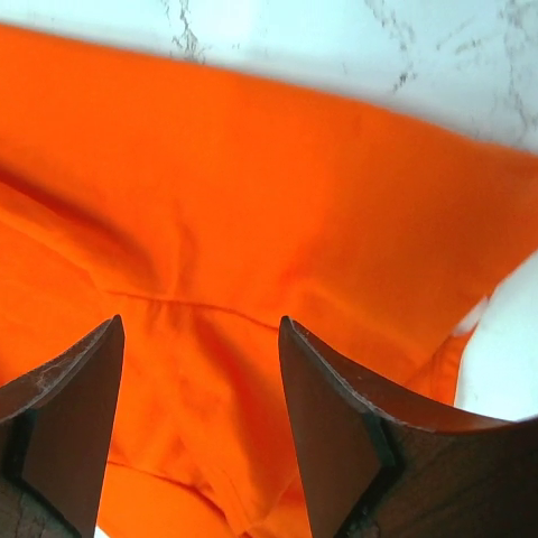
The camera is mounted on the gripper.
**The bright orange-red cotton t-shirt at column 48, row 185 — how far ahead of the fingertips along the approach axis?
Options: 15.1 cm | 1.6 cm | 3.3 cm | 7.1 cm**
15.1 cm

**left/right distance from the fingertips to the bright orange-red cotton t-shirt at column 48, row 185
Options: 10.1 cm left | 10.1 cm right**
10.1 cm left

